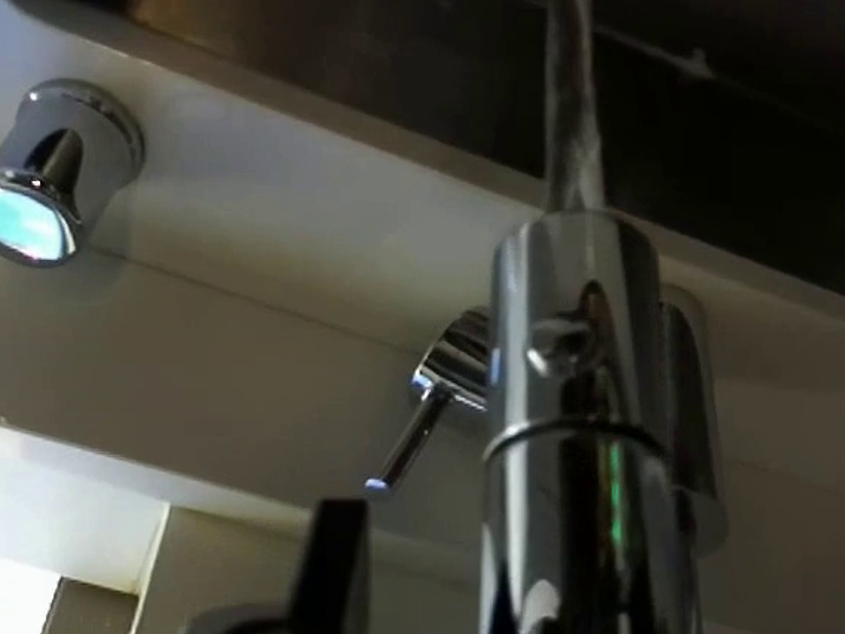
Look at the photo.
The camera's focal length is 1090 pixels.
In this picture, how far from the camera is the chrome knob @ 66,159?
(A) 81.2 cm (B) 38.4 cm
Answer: B
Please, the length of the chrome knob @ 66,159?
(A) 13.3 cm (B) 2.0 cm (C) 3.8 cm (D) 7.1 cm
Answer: D
